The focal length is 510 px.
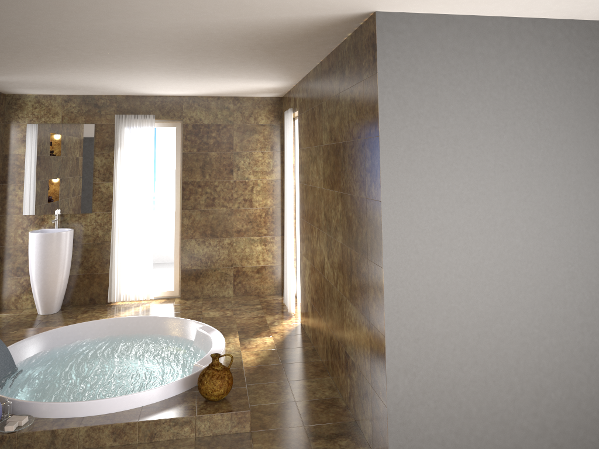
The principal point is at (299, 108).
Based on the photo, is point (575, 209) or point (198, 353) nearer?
point (575, 209)

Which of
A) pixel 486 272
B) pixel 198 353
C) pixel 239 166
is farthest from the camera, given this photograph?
pixel 239 166

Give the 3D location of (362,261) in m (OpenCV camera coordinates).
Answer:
(0.39, 0.94, 3.10)

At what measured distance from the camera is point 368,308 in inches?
117

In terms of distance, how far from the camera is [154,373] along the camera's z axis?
12.5 feet

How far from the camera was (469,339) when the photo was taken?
2.77 m

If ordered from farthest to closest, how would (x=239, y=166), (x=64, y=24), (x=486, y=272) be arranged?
1. (x=239, y=166)
2. (x=64, y=24)
3. (x=486, y=272)

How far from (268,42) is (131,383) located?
2640mm

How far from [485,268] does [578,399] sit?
91 centimetres

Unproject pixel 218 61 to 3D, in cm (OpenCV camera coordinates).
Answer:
(-68, -40, 424)

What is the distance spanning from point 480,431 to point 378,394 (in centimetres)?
57

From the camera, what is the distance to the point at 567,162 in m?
2.99

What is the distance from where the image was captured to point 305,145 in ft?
16.3

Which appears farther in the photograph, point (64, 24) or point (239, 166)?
point (239, 166)

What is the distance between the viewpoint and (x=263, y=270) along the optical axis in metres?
6.35

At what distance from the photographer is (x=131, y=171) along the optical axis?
20.2ft

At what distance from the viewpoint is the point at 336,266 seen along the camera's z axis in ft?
12.3

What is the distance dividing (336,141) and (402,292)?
131cm

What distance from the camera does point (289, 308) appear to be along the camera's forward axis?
5490 millimetres

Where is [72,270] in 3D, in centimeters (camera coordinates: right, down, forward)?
(-268, 192, 597)

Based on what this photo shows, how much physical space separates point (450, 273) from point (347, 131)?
3.69ft

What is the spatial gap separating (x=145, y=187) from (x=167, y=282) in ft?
5.91
